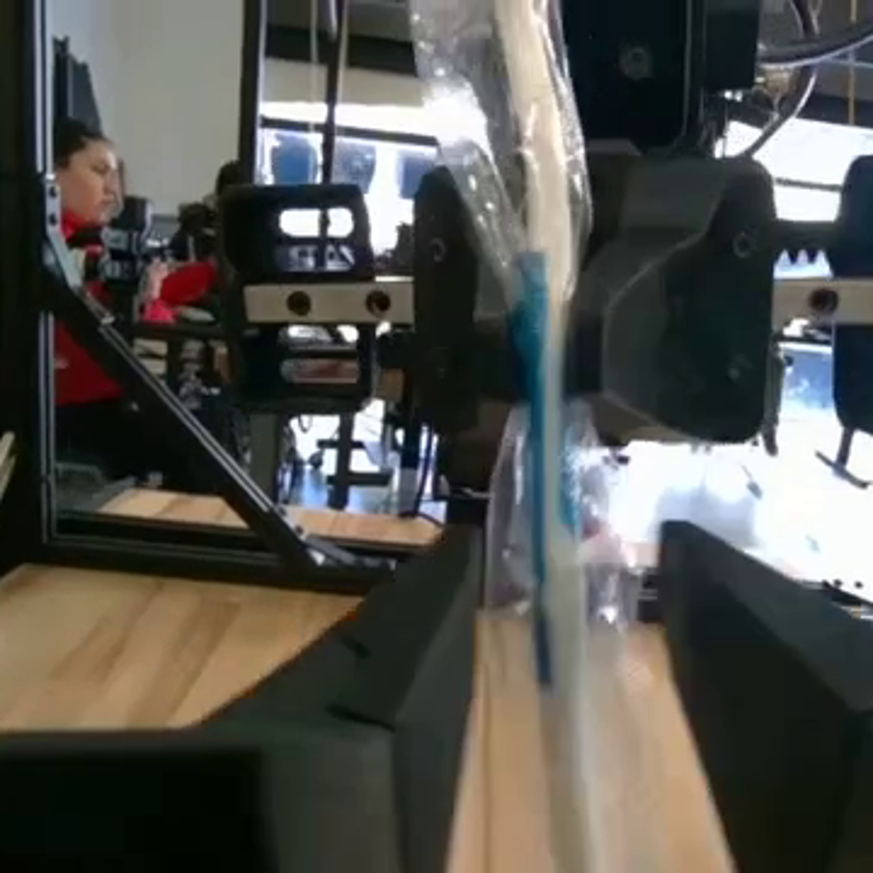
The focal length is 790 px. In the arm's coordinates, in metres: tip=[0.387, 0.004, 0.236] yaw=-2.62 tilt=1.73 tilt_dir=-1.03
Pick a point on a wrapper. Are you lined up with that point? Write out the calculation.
Wrapper: pixel (525, 461)
Spot straight below the gripper: below the image
Gap right in the image ≈ -0.009 m
Gap up in the image ≈ 0.006 m
Image right, in the arm's axes = (cos(yaw), sin(yaw)) = (cos(-2.62), sin(-2.62)) = (-0.867, -0.498)
Image up, in the arm's axes = (-sin(yaw), cos(yaw)) = (0.498, -0.867)
Move = gap right · image right + gap up · image up = -0.009 · (-0.867, -0.498) + 0.006 · (0.498, -0.867) = (0.011, -0.001) m
Goal = tip + move = (0.387, 0.004) + (0.011, -0.001) = (0.398, 0.003) m
Distance to move = √(0.011² + (-0.001)²) = 0.011 m
Lined up (within 0.02 m)? 0.011 < 0.02, so yes
